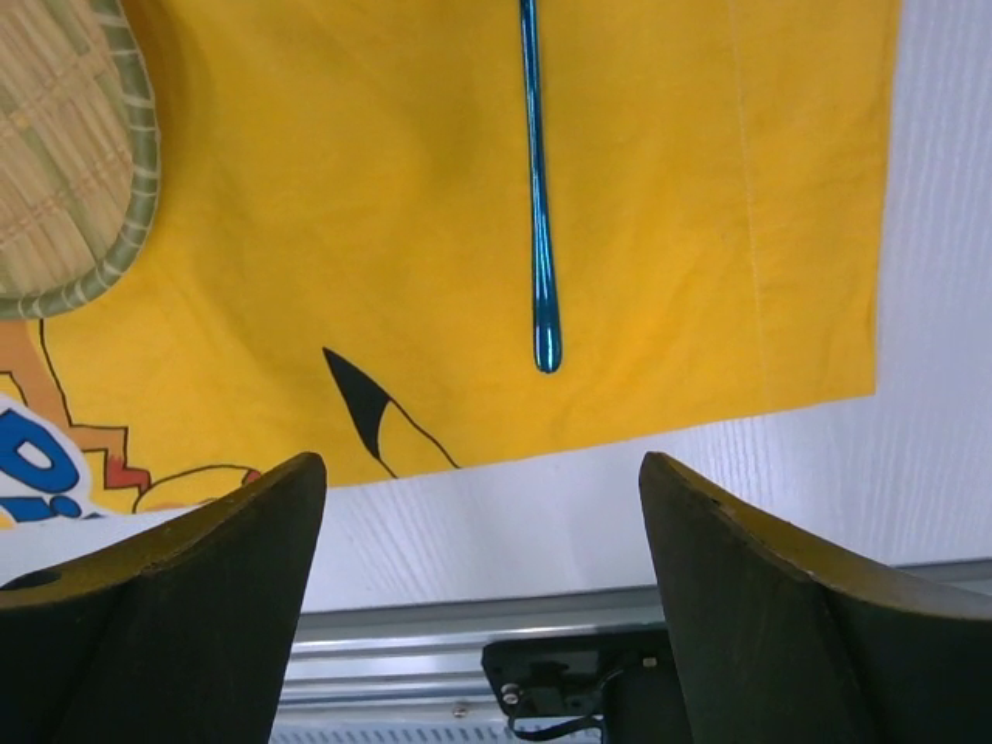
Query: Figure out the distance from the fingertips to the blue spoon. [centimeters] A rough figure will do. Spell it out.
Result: Eleven centimetres.
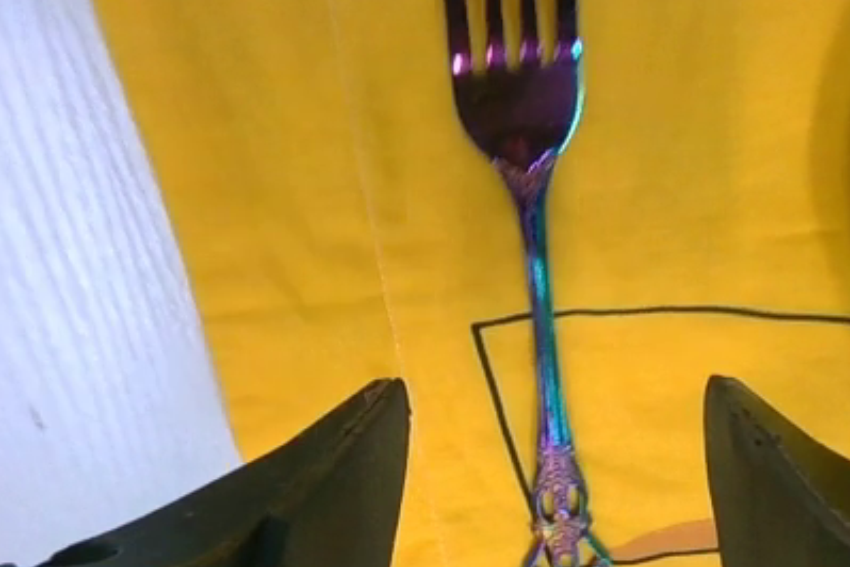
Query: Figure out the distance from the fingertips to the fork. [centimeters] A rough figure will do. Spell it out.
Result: Six centimetres.
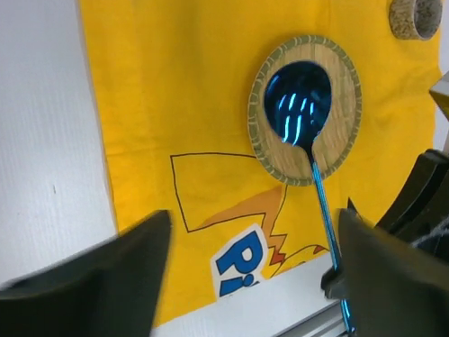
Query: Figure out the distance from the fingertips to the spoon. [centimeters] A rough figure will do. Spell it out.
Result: Twenty-nine centimetres.
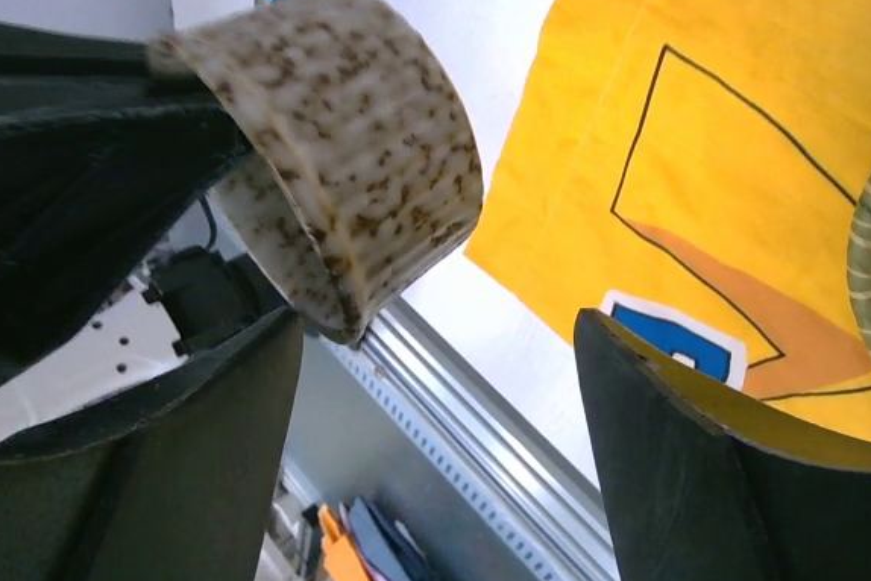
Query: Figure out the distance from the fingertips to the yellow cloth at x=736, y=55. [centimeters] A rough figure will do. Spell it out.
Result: Seventeen centimetres.
